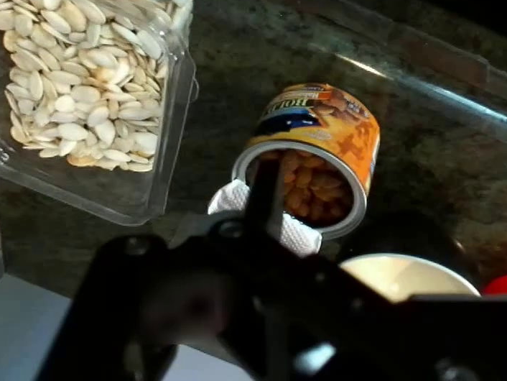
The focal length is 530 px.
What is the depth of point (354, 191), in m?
0.31
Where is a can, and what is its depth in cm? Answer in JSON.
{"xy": [317, 121], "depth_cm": 31.4}
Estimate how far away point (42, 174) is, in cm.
37.6
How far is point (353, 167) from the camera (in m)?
0.30
